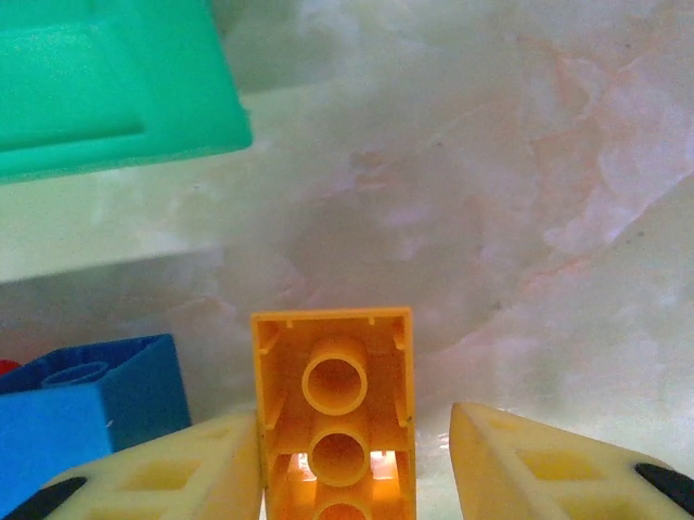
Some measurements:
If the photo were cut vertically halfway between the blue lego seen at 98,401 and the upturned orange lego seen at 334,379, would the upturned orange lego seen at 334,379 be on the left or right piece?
Right.
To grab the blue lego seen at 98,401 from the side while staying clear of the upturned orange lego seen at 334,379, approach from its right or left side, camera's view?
Left.
